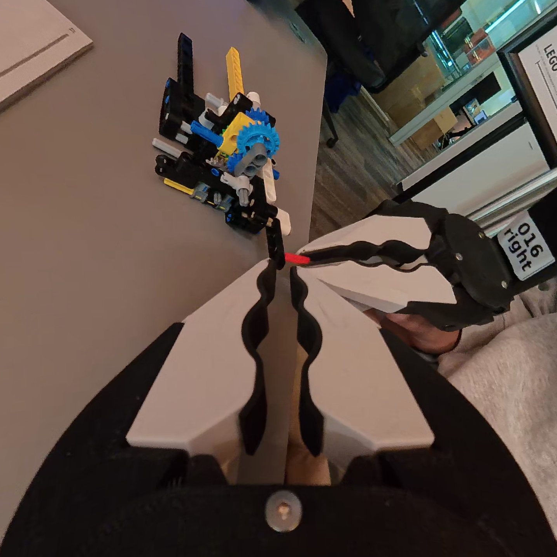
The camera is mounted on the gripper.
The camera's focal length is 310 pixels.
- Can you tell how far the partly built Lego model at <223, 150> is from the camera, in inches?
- Approx. 6.7 in.
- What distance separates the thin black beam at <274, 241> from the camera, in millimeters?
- Approx. 161 mm.
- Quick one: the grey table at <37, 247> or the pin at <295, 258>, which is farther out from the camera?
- The pin.
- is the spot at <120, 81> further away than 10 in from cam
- No.
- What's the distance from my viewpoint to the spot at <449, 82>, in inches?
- Approx. 168.5 in.
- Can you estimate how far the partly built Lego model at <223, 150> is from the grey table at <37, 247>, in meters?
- Approx. 0.096 m.
